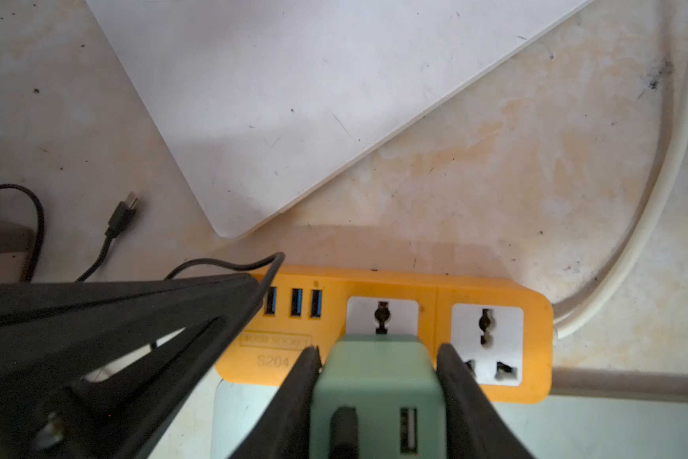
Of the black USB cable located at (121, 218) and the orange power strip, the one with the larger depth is the black USB cable.
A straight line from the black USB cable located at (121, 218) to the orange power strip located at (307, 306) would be 123 millimetres long.
